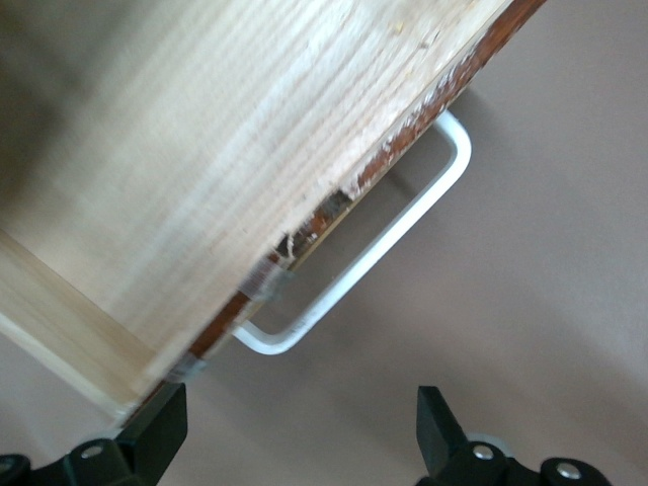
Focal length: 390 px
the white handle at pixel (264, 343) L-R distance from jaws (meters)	left: 0.026
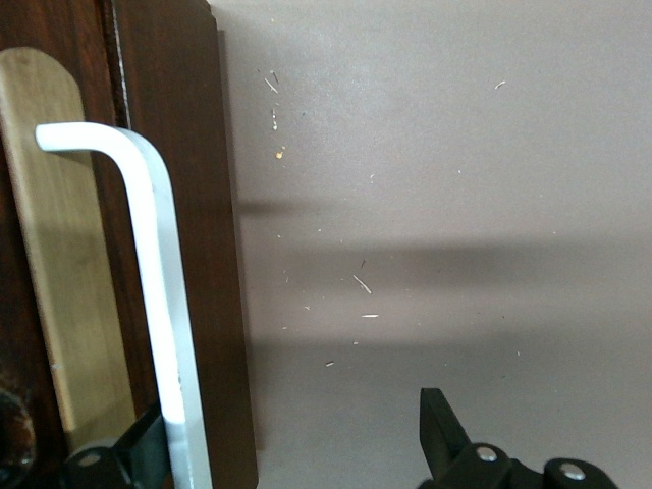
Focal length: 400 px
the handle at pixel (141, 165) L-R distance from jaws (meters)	left: 0.044
